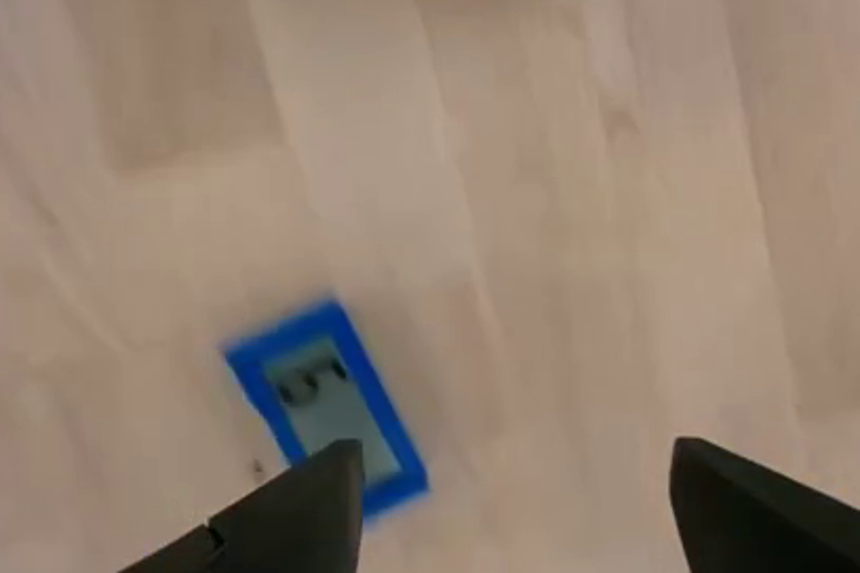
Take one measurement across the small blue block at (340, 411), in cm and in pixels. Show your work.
True size ≈ 3.3 cm
Opposite edges: (279, 443), (384, 389)
Size in the image = √((384 - 279)² + (443 - 389)²) = 118 px
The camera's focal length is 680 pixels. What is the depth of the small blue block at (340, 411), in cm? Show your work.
Distance = focal length × true size / size in the image = 680 × 3.3 / 118 = 19.0 cm
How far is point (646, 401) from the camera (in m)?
0.218
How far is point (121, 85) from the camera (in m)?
0.183
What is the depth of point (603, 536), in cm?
22.1
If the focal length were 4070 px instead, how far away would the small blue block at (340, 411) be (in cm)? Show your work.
Distance = focal length × true size / size in the image = 4070 × 3.3 / 118 = 113.8 cm
